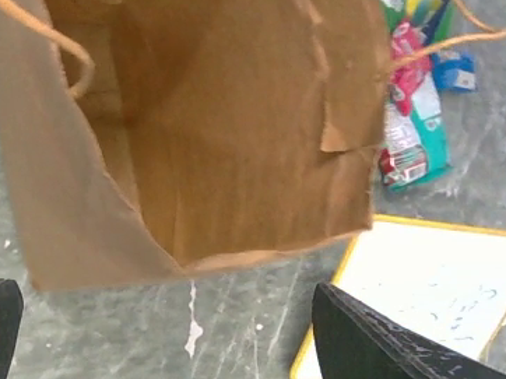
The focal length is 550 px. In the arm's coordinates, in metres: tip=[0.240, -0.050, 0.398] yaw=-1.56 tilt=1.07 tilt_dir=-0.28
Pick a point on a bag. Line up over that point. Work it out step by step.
Bag: pixel (218, 144)
Spot straight below the gripper: (1, 295)
Error right in the image ≈ 0.150 m
Error up in the image ≈ 0.124 m
Image right, in the arm's axes = (cos(yaw), sin(yaw)) = (cos(-1.56), sin(-1.56)) = (0.011, -1.000)
Image up, in the arm's axes = (-sin(yaw), cos(yaw)) = (1.000, 0.011)
Move = error right × image right + error up × image up = 0.150 × (0.011, -1.000) + 0.124 × (1.000, 0.011) = (0.126, -0.149) m
Target = tip + move = (0.240, -0.050) + (0.126, -0.149) = (0.366, -0.199) m
Length of the move = √(0.126² + (-0.149)²) = 0.195 m
Lined up before moving (within 0.02 m)? 0.195 ≥ 0.02, so no
